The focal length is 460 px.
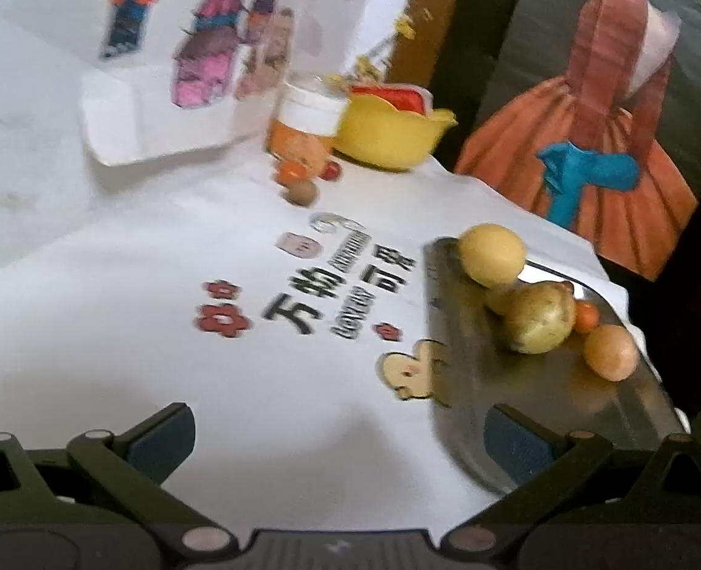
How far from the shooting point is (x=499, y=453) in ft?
0.41

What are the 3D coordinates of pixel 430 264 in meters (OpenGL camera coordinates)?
(0.073, 0.018, -0.410)

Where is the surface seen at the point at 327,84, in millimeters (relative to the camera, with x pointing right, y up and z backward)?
(-28, 252, -532)

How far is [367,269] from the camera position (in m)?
0.36

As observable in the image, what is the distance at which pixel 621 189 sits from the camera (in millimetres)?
911

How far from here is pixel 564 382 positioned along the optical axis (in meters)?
0.31

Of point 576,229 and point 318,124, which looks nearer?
point 318,124

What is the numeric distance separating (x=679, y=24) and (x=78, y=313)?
1.19m

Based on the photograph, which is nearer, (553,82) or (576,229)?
(553,82)

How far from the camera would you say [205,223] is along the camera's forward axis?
346mm

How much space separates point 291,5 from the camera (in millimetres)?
441

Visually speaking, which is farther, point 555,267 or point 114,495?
point 555,267

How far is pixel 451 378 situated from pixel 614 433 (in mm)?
131

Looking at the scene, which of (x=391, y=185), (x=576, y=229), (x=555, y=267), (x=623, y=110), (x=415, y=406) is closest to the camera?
(x=415, y=406)

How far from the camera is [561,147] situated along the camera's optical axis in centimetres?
90.8

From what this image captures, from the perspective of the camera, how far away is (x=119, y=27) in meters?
0.23

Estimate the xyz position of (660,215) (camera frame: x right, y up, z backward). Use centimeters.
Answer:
(75.2, 17.4, -90.8)

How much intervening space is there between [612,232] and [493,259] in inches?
30.78

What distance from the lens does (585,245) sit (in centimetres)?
67.6

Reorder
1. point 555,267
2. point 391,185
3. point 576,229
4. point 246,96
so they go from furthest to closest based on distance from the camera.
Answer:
point 576,229
point 391,185
point 555,267
point 246,96

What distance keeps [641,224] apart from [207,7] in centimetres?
103.6

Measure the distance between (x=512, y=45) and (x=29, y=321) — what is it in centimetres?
98.1

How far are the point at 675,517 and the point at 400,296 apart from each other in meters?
0.29
